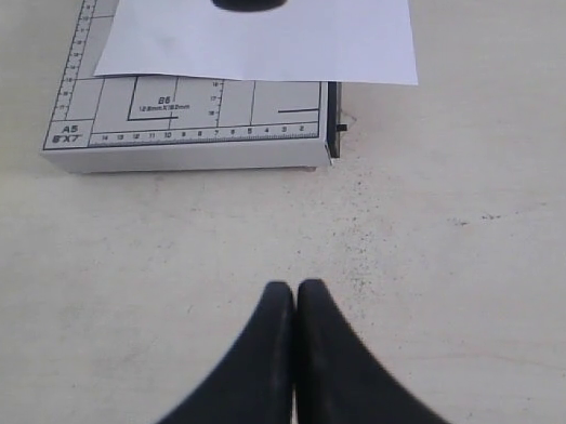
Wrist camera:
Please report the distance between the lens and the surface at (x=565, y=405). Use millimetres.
approximately 250 millimetres
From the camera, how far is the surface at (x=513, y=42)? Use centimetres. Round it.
approximately 32 centimetres
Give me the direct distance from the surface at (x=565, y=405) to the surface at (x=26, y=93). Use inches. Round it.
approximately 15 inches
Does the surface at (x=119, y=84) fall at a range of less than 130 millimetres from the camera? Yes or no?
no
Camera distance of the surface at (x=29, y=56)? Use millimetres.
approximately 411 millimetres
